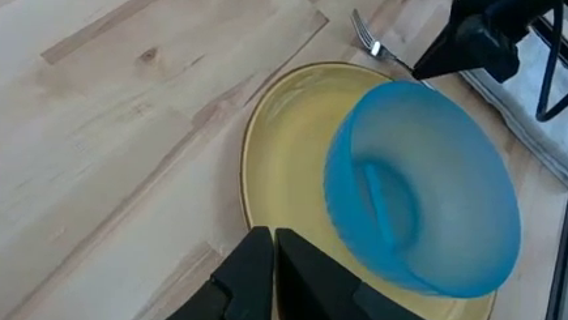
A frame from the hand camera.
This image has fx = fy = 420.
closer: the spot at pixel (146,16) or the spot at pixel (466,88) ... The spot at pixel (146,16)
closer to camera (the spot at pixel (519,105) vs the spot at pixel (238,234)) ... The spot at pixel (238,234)
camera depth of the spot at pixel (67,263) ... 263 millimeters
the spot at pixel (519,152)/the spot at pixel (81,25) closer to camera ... The spot at pixel (81,25)
